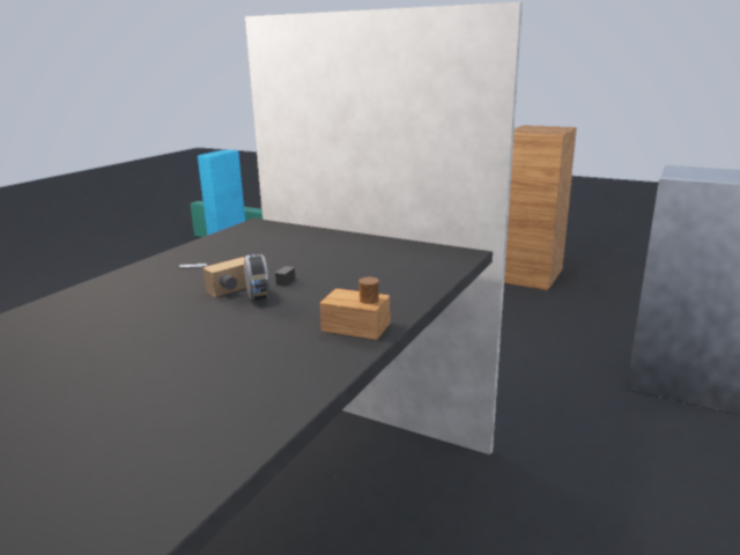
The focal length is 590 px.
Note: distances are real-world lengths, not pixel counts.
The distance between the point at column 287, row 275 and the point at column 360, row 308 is 28.4 centimeters.
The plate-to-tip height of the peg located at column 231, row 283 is 2.4 centimeters.
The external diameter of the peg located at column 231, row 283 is 2.6 centimeters.
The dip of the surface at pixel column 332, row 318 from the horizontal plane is 90 degrees.
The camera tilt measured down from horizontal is 21 degrees.
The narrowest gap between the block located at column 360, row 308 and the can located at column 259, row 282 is 13.9 centimeters.
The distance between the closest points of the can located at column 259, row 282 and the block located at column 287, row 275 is 3.2 centimeters.
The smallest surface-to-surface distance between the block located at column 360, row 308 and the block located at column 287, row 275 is 18.1 centimeters.
